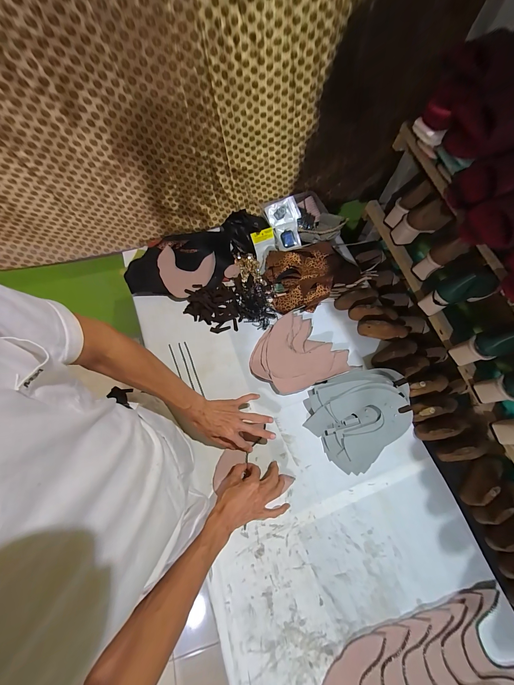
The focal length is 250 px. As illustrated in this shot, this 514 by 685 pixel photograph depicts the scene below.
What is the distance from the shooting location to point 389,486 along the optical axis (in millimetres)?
596

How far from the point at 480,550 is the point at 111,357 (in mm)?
851

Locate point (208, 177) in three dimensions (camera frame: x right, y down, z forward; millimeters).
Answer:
(-149, -505, 774)

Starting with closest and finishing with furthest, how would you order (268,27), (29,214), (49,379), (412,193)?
(49,379)
(268,27)
(412,193)
(29,214)

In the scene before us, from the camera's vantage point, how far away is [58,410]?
9.82 inches

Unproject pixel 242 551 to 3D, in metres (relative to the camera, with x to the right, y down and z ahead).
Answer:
(-0.031, 0.444, 0.538)

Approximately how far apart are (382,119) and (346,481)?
0.99 metres

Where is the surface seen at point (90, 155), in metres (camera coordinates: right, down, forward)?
(-0.414, -0.467, 0.630)

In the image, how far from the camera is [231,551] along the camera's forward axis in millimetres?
537

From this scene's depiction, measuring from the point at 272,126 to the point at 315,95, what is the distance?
4.83 inches

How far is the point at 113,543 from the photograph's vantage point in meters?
0.24

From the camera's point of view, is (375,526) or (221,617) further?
(375,526)

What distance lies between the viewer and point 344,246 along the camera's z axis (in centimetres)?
82.9

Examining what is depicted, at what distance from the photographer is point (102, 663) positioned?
0.919 ft

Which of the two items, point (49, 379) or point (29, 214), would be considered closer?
point (49, 379)

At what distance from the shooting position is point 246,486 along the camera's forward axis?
499mm

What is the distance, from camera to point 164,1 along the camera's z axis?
44.1 cm

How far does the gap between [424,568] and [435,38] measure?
3.804 feet

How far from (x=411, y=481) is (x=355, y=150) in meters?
0.96

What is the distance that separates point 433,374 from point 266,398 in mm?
444

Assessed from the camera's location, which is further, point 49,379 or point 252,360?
point 252,360

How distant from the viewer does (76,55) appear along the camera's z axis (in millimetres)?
481

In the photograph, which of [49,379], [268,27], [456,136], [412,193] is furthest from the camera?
[412,193]
